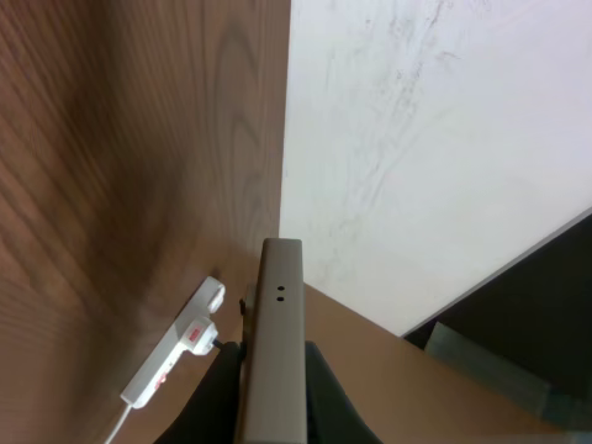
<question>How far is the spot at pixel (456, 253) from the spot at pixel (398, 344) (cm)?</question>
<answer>roughly 45.5 cm</answer>
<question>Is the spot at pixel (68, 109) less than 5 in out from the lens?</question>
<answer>no</answer>
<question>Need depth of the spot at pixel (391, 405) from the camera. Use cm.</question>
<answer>roughly 91.4 cm</answer>
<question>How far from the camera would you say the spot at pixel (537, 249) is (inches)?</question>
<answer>roughly 20.2 in</answer>
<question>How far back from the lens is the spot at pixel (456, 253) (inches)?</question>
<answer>roughly 23.7 in</answer>
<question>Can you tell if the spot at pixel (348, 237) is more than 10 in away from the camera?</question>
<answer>yes</answer>
